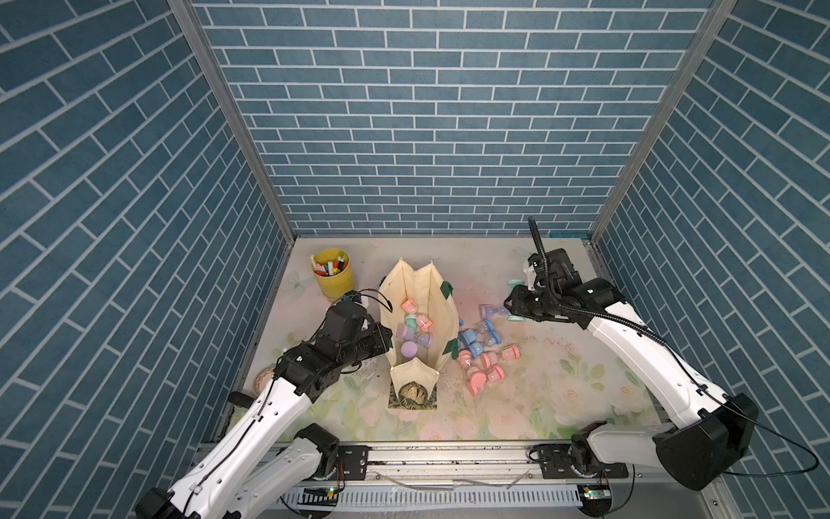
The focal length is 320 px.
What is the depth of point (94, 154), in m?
0.54
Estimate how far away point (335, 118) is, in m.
0.92
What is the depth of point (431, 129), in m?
0.94
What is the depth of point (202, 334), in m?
0.79
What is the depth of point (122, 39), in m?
0.58
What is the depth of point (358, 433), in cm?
79.7
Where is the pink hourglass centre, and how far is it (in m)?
(424, 323), 0.936 m
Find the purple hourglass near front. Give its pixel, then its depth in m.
(425, 338), 0.914 m
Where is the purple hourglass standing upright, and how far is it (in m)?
(409, 349), 0.831 m
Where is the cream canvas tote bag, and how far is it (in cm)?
(420, 312), 100.3 cm
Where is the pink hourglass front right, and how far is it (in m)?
(513, 350), 0.902 m
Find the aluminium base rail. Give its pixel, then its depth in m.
(406, 480), 0.736 m
